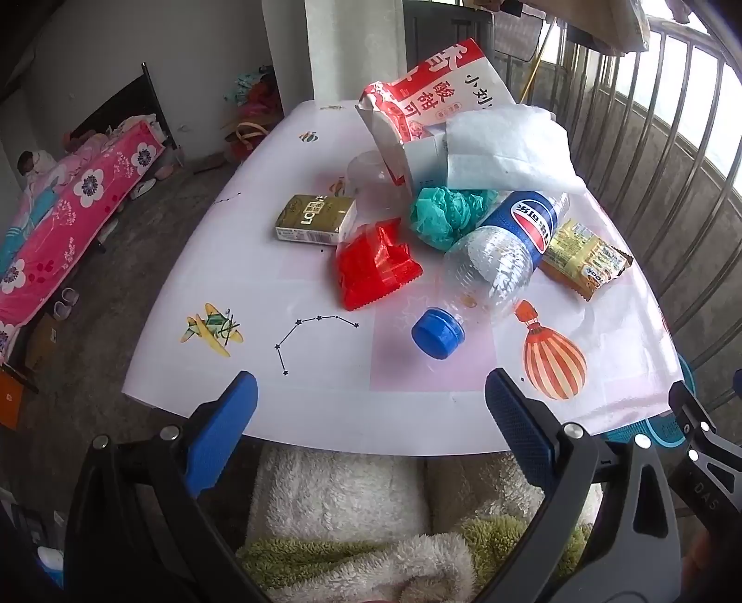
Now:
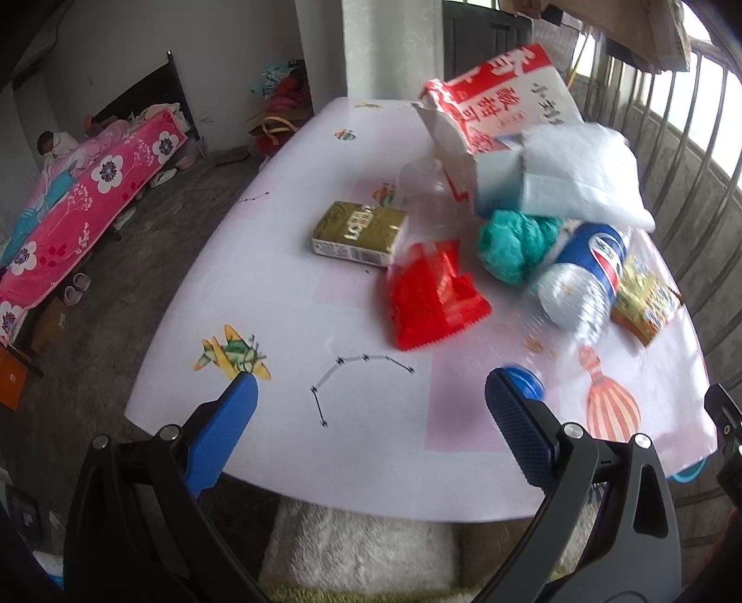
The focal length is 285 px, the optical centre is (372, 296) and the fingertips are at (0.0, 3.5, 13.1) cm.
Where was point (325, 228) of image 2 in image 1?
[285, 217]
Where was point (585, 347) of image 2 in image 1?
[520, 301]
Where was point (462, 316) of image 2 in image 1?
[396, 277]
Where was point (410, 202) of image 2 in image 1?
[360, 191]
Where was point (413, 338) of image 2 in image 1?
[356, 299]
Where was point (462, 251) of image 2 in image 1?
[402, 226]
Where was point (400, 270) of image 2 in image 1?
[346, 245]
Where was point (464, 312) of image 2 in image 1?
[399, 274]
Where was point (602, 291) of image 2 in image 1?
[522, 248]
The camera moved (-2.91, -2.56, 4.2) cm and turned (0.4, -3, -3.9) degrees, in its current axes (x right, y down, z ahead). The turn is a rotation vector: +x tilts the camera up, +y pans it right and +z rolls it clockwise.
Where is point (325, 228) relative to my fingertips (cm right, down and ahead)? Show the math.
Match in image 1: (285, 217)
Lens distortion: too large to triangulate
Depth by eye ≈ 24.7 cm
Right of the camera ≈ -4.2 cm
Down from the camera ≈ -6.0 cm
Offset = (right, down, depth) - fingertips = (-4.2, -6.0, 24.7) - (0.0, 3.5, 13.1) = (-4.2, -9.5, 11.6) cm
Between the fingers? no
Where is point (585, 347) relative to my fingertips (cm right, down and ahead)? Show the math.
Match in image 1: (520, 301)
Lens distortion: too large to triangulate
Depth by eye ≈ 14.1 cm
Right of the camera ≈ 13.4 cm
Down from the camera ≈ 3.2 cm
Offset = (right, down, depth) - fingertips = (13.4, 3.2, 14.1) - (0.0, 3.5, 13.1) = (13.4, -0.3, 1.0) cm
Between the fingers? no
